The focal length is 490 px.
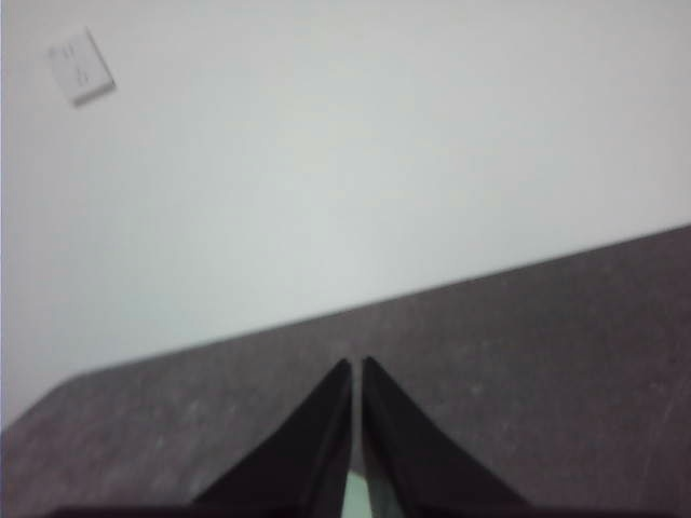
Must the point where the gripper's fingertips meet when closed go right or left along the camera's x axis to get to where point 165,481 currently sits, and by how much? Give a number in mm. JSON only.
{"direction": "left", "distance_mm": 222}

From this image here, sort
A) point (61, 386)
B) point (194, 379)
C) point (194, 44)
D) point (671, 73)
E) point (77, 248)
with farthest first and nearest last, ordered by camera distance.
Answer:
1. point (61, 386)
2. point (77, 248)
3. point (194, 379)
4. point (194, 44)
5. point (671, 73)

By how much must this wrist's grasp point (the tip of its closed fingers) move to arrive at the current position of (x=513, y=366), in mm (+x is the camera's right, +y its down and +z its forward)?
(177, 92, 423)

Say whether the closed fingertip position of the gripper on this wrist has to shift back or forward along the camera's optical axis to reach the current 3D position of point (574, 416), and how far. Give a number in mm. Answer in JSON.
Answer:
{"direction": "forward", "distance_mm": 327}

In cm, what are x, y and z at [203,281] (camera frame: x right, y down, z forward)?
(-26.3, 4.1, 85.0)

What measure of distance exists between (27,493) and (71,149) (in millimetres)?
518

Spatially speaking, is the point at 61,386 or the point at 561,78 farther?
the point at 61,386

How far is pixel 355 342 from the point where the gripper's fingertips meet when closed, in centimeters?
60.8

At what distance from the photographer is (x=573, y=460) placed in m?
0.41

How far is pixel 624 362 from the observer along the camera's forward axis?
0.49m

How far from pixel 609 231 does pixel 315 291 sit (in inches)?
18.21

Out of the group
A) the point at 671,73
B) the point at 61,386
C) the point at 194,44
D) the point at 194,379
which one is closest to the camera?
the point at 671,73

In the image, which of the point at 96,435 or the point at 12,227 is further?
the point at 12,227

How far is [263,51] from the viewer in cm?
70.8

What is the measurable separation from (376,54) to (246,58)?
0.19 m

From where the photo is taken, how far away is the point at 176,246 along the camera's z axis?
0.83m

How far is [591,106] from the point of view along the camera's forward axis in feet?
2.17

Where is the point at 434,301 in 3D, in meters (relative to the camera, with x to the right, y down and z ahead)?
(0.125, 0.069, 0.753)

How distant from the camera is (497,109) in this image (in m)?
0.68

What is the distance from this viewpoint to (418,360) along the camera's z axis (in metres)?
0.62

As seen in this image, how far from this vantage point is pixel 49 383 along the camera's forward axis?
3.177 feet

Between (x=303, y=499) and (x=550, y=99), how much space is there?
704 mm

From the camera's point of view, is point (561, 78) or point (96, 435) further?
point (96, 435)

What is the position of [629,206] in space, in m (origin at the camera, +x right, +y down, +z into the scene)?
(0.392, -0.072, 0.696)

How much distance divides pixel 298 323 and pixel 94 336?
39.8 centimetres

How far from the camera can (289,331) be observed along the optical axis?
83.9 centimetres

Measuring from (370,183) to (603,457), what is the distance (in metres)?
0.48
